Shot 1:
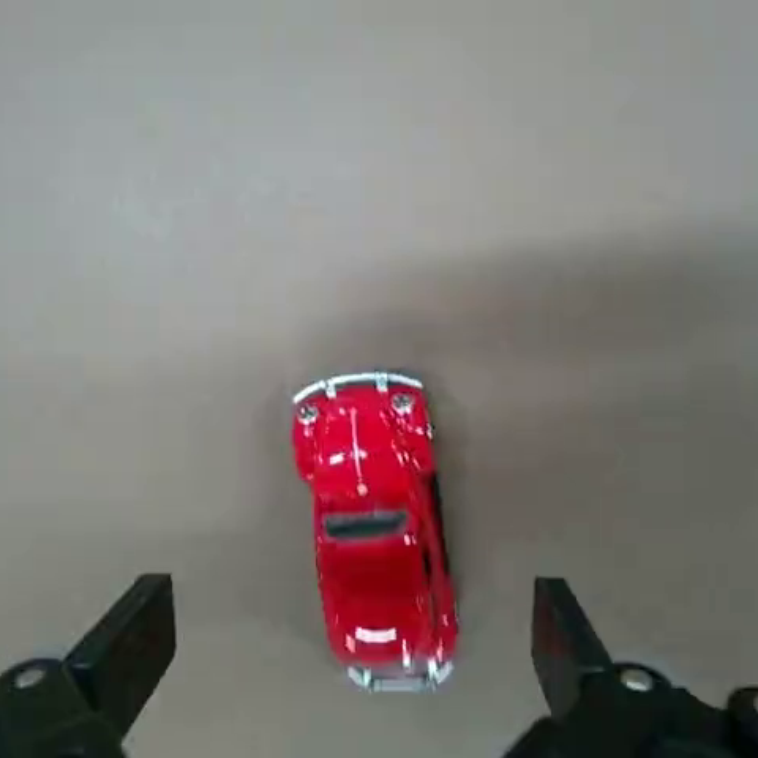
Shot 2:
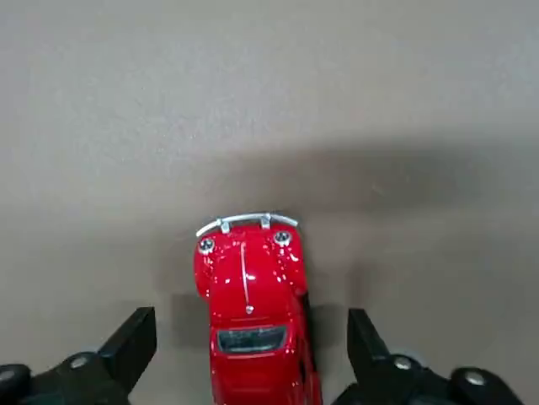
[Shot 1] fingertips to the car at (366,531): 3.1 cm
